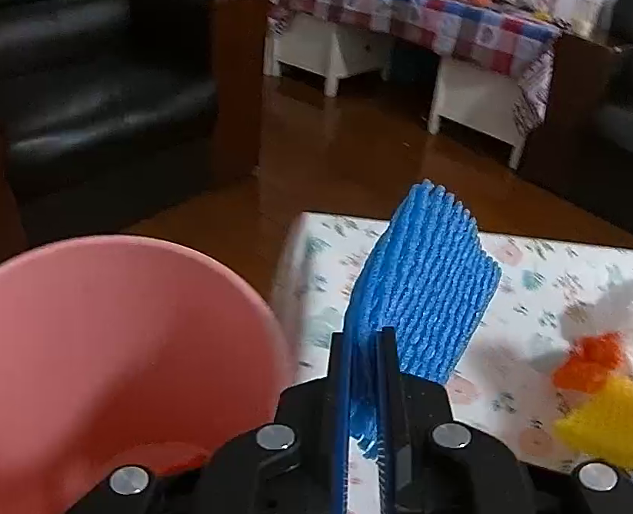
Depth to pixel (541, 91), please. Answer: 129.9 centimeters
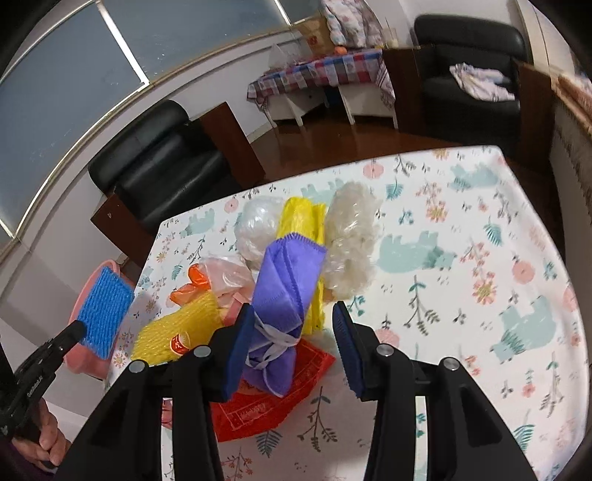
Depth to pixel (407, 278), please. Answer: 15.4 centimeters
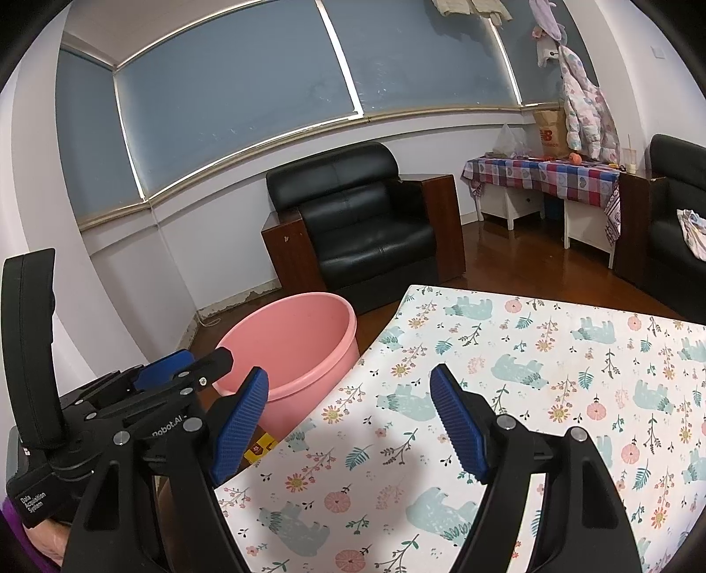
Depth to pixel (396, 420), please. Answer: 24.4 centimeters
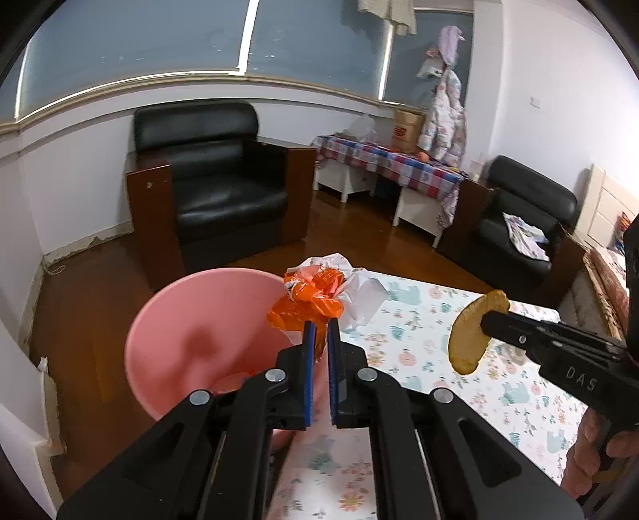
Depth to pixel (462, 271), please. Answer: 138.9 centimeters
